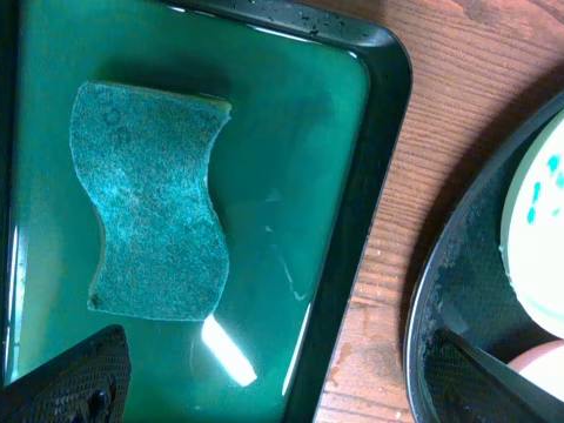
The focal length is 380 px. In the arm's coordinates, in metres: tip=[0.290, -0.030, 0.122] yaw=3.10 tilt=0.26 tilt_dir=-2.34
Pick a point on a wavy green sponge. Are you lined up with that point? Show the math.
Wavy green sponge: at (149, 206)
Spot straight below the gripper: (237, 213)
Offset right in the image: about -0.044 m
Offset up in the image: about 0.012 m
Image right, in the arm's axes = (cos(yaw), sin(yaw)) = (cos(3.10), sin(3.10)) = (-0.999, 0.042)
Image up, in the arm's axes = (-sin(yaw), cos(yaw)) = (-0.042, -0.999)
Move = offset right * image right + offset up * image up = -0.044 * (-0.999, 0.042) + 0.012 * (-0.042, -0.999) = (0.043, -0.014) m
Target = tip + move = (0.290, -0.030) + (0.043, -0.014) = (0.333, -0.044) m
Length of the move = sqrt(0.043^2 + (-0.014)^2) = 0.045 m
Lined up (within 0.02 m)? 0.045 >= 0.02, so no
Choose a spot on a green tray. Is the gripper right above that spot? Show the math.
Green tray: at (299, 153)
Spot straight below the gripper: (237, 213)
Offset right in the image: about 0.035 m
Offset up in the image: about 0.034 m
Image right, in the arm's axes = (cos(yaw), sin(yaw)) = (cos(3.10), sin(3.10)) = (-0.999, 0.042)
Image up, in the arm's axes = (-sin(yaw), cos(yaw)) = (-0.042, -0.999)
Move = offset right * image right + offset up * image up = 0.035 * (-0.999, 0.042) + 0.034 * (-0.042, -0.999) = (-0.036, -0.032) m
Target = tip + move = (0.290, -0.030) + (-0.036, -0.032) = (0.254, -0.062) m
Length of the move = sqrt((-0.036)^2 + (-0.032)^2) = 0.048 m
Lined up (within 0.02 m)? 0.048 >= 0.02, so no
